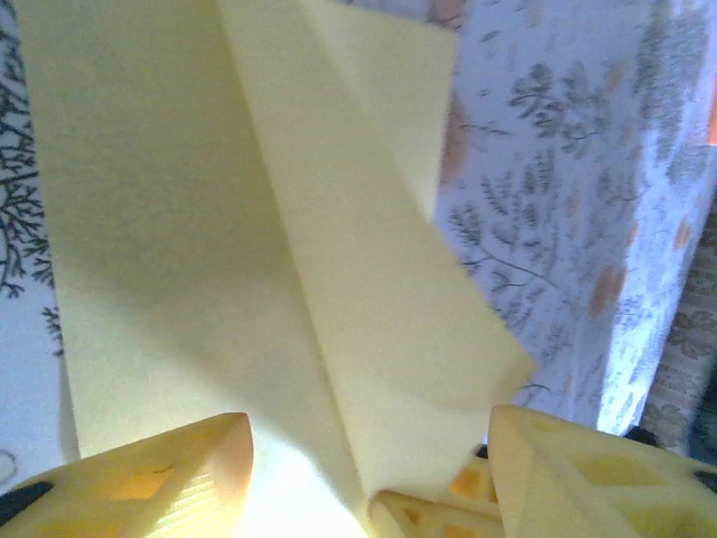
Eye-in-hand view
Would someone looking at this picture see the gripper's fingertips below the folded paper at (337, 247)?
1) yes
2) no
1
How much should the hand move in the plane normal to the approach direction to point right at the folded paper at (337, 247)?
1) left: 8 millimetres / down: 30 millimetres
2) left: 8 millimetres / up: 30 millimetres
2
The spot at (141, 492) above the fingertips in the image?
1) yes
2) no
2
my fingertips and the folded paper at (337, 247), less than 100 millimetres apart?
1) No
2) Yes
2
